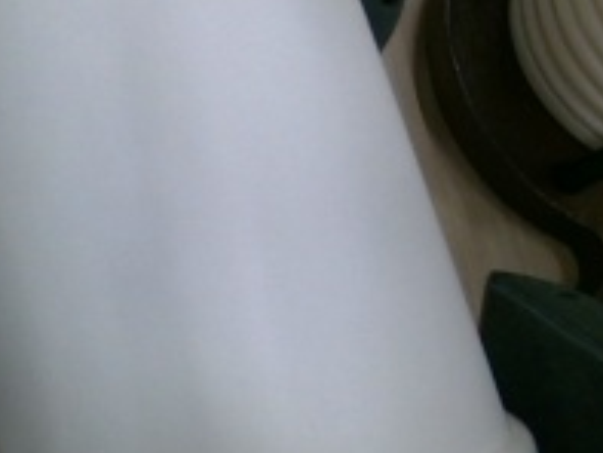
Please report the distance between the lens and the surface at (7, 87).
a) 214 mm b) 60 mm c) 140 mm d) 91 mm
b
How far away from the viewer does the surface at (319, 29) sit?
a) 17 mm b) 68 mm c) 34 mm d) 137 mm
b
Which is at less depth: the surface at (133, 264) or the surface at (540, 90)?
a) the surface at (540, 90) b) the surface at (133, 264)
b
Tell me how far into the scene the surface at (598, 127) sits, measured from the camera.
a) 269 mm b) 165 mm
b
